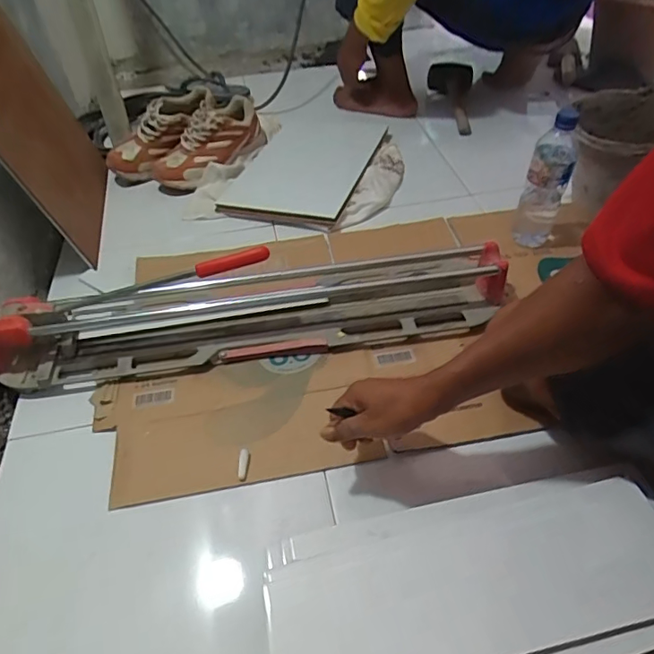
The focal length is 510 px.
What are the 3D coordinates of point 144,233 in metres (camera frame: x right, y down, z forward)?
(-0.364, -0.187, 1.025)

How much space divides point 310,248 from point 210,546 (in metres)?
0.556

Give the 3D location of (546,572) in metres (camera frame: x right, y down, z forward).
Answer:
(0.206, 0.230, 0.482)

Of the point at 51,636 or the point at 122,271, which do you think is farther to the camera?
the point at 122,271

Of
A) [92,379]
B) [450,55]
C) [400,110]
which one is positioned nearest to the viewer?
[92,379]

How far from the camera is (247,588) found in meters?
0.531

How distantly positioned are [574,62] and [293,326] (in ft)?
4.271

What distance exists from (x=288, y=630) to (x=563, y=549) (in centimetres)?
27.1

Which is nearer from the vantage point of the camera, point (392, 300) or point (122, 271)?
point (392, 300)

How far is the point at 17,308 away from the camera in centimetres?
70.6

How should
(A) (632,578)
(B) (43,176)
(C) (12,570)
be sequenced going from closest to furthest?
1. (A) (632,578)
2. (C) (12,570)
3. (B) (43,176)

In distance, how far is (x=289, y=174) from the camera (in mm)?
1371

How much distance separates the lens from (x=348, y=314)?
0.780m

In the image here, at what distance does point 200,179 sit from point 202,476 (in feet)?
2.323

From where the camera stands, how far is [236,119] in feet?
3.795

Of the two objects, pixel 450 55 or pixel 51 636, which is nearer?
pixel 51 636

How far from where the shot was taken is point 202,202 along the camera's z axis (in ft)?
3.557

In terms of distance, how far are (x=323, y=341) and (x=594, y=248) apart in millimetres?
398

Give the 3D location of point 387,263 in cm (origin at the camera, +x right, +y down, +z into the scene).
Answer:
(9.2, -9.6, 78.0)

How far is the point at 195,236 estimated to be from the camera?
1.010m

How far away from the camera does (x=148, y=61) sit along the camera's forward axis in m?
1.887

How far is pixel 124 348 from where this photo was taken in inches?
29.88

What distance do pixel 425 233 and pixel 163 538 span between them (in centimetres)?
74.2
